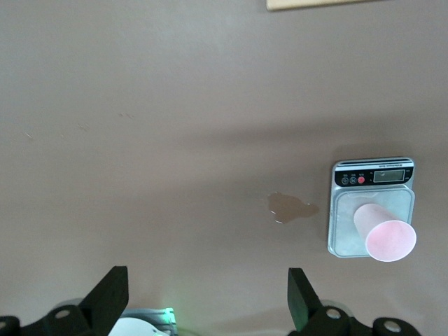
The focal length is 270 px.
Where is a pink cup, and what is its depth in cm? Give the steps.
Location: (389, 238)
Endpoints: (368, 253), (394, 215)
Apparent size = sqrt((394 - 368)^2 + (253 - 215)^2) = 46 px
Physical size: about 7.4 cm
Distance from the camera = focal length * physical size / apparent size = 270 * 7.4 / 46 = 43.4 cm
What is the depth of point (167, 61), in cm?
45.4
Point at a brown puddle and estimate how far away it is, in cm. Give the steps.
Location: (288, 208)
Endpoints: (269, 207), (318, 207)
Apparent size = 318 - 269 = 49 px
Physical size: about 9.7 cm
Distance from the camera = focal length * physical size / apparent size = 270 * 9.7 / 49 = 53.4 cm
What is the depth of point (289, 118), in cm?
48.0
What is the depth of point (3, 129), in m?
0.50
